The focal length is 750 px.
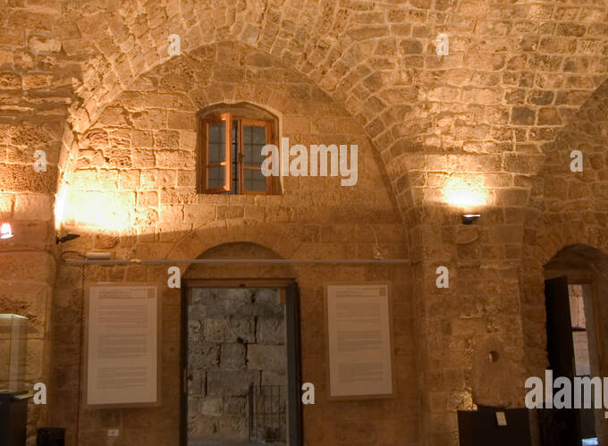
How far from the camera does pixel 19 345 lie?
6.43 meters

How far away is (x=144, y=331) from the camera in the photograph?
7.52 m

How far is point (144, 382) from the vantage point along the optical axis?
24.3ft

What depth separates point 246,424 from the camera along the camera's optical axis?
37.7 feet

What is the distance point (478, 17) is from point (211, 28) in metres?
2.68

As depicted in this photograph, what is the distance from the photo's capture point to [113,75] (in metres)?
7.07

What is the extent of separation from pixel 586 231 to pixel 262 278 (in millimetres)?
4124

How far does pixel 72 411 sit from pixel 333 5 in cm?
459

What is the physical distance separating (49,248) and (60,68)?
63.7 inches

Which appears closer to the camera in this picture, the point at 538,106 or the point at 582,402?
the point at 538,106

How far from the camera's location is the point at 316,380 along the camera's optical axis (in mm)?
7939

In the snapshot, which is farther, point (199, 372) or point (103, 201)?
point (199, 372)

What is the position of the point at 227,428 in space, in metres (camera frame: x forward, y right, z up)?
(11.48, -1.16, -3.12)

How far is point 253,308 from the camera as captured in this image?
38.6 ft

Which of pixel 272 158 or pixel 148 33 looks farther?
pixel 272 158

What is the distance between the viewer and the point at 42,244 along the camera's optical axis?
6645 mm

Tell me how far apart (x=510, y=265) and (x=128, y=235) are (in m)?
4.09

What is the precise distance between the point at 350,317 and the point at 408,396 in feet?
3.48

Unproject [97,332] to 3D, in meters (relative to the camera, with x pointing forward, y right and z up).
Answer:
(7.38, -2.03, -1.07)

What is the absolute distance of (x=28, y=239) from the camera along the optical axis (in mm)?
6649

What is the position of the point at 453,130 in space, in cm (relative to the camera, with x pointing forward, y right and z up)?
(794, 159, 98)

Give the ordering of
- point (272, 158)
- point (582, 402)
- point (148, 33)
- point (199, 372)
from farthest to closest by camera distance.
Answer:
point (199, 372)
point (582, 402)
point (272, 158)
point (148, 33)

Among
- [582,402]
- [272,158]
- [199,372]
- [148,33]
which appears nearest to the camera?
[148,33]
